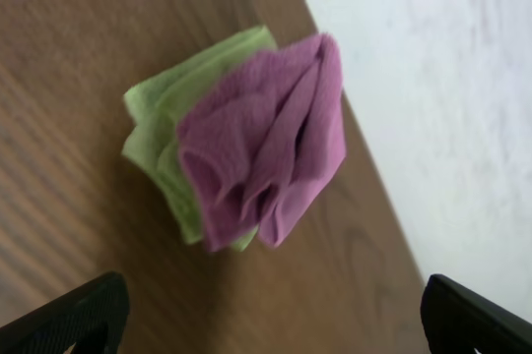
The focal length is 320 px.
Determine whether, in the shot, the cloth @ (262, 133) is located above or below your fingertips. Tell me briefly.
In the shot, the cloth @ (262, 133) is above the fingertips.
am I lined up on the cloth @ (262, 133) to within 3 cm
yes
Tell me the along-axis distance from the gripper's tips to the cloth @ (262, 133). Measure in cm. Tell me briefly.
About 11.7 cm.
